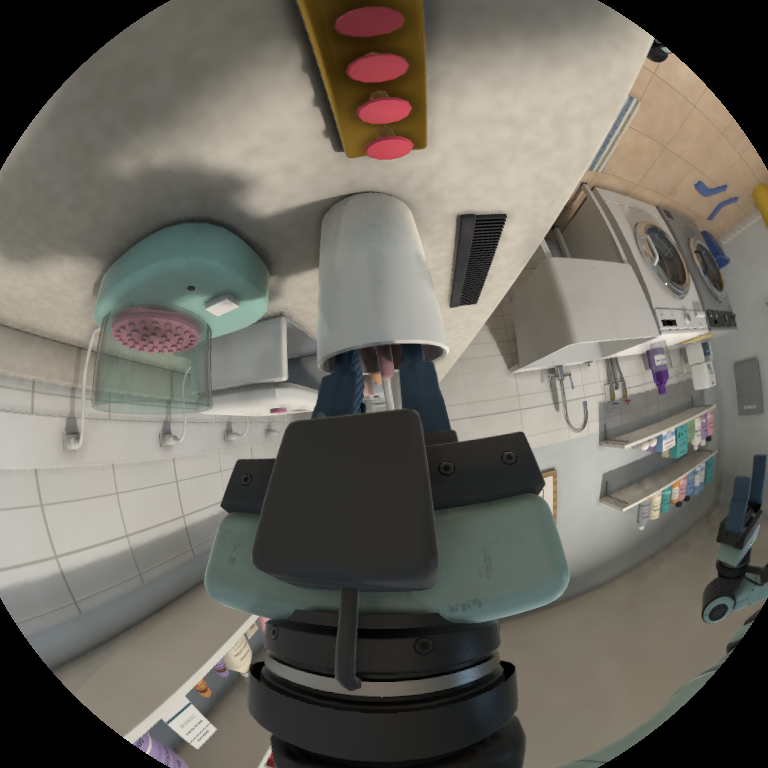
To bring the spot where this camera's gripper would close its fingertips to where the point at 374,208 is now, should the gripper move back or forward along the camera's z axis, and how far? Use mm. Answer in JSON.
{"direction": "back", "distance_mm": 31}

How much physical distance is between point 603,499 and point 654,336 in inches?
40.32

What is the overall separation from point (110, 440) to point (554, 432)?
1693 mm

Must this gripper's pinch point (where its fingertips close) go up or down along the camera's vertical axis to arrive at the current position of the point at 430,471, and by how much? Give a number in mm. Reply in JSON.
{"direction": "down", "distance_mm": 38}

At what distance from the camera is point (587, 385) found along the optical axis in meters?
1.23

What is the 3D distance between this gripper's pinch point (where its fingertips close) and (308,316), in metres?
0.19

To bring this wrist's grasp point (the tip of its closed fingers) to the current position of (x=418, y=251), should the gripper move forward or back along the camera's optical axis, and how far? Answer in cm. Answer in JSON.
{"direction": "back", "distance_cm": 2.4}

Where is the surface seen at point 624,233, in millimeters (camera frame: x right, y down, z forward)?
(1151, -720, 742)

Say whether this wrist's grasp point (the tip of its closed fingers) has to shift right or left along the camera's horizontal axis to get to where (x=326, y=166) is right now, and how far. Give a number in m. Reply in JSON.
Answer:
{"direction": "left", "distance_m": 0.029}

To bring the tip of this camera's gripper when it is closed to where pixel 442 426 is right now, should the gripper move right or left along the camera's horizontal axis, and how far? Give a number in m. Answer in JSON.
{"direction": "right", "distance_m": 0.022}

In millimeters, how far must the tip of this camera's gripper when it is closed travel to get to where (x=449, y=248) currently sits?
121

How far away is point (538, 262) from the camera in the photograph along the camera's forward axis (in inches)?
53.28

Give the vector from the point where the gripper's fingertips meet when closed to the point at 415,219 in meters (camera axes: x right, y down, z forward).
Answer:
(0.024, -0.101, 0.003)

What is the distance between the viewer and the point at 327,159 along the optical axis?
0.333 feet

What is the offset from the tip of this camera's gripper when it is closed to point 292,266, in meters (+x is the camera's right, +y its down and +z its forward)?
(-0.075, -0.084, 0.041)

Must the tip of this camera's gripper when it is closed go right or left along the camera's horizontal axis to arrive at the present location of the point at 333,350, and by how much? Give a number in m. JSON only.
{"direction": "left", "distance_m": 0.021}

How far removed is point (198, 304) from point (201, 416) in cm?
47.4

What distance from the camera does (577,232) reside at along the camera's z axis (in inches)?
43.05

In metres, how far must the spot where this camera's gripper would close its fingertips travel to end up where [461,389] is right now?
1.23

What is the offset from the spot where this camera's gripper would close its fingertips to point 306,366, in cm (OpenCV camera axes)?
(-13.6, -1.6, 29.7)
